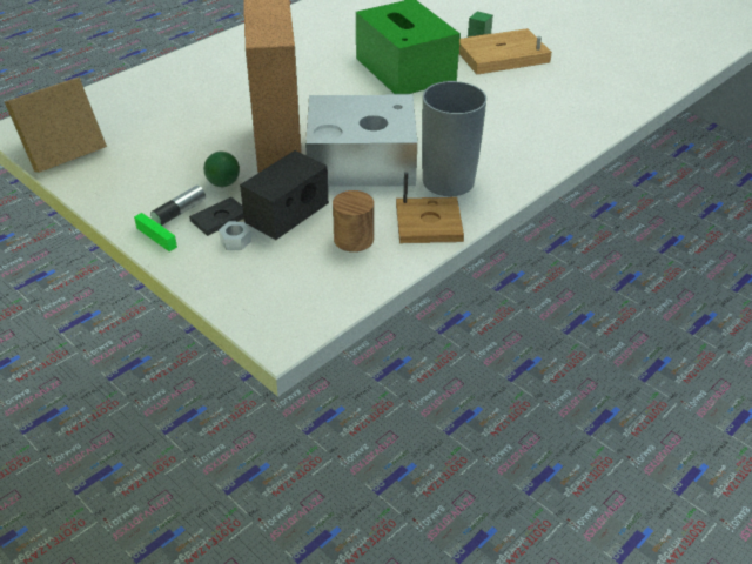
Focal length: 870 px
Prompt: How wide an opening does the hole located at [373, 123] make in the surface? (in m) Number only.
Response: 0.04

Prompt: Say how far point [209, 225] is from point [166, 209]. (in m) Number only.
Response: 0.06

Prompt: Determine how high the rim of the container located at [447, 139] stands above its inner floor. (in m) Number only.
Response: 0.12

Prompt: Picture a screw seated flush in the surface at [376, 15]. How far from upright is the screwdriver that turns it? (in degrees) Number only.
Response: 0

